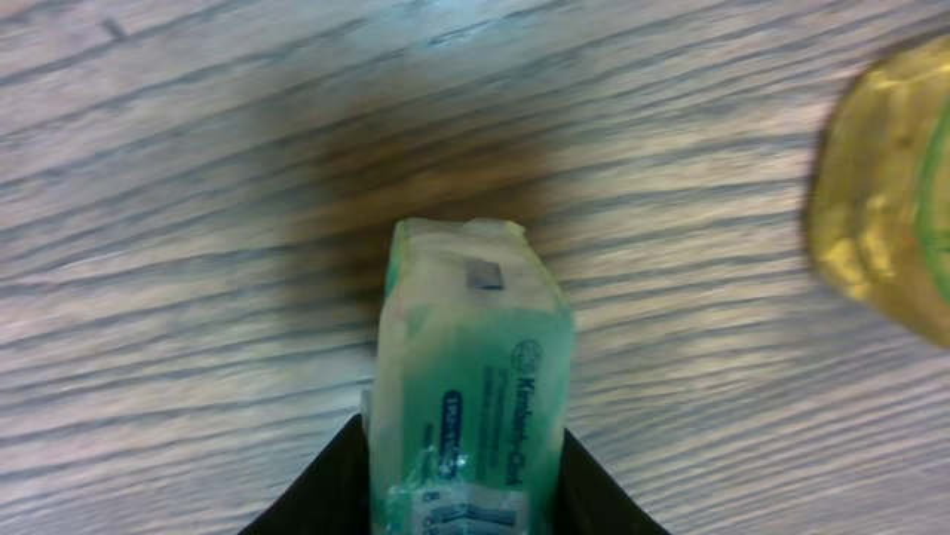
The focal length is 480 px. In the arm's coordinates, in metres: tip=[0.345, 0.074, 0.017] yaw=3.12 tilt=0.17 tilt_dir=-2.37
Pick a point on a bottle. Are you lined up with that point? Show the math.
Bottle: pixel (879, 210)
Spot straight below the gripper: (458, 379)
Offset right in the image ≈ 0.082 m
Offset up in the image ≈ 0.044 m
Image right, in the arm's axes = (cos(yaw), sin(yaw)) = (cos(3.12), sin(3.12)) = (-1.000, 0.022)
Image up, in the arm's axes = (-sin(yaw), cos(yaw)) = (-0.022, -1.000)
Move = offset right · image right + offset up · image up = 0.082 · (-1.000, 0.022) + 0.044 · (-0.022, -1.000) = (-0.083, -0.042) m
Goal = tip + move = (0.345, 0.074) + (-0.083, -0.042) = (0.262, 0.032) m
Length of the move = √((-0.083)² + (-0.042)²) = 0.093 m
Lined up (within 0.02 m)? 0.093 ≥ 0.02, so no
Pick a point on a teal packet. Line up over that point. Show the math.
Teal packet: pixel (477, 324)
Spot straight below the gripper: (458, 379)
Offset right in the image ≈ -0.002 m
Offset up in the image ≈ 0.035 m
Image right, in the arm's axes = (cos(yaw), sin(yaw)) = (cos(3.12), sin(3.12)) = (-1.000, 0.022)
Image up, in the arm's axes = (-sin(yaw), cos(yaw)) = (-0.022, -1.000)
Move = offset right · image right + offset up · image up = -0.002 · (-1.000, 0.022) + 0.035 · (-0.022, -1.000) = (0.001, -0.035) m
Goal = tip + move = (0.345, 0.074) + (0.001, -0.035) = (0.346, 0.039) m
Length of the move = √(0.001² + (-0.035)²) = 0.035 m
Lined up already (within 0.02 m)? 0.035 ≥ 0.02, so no
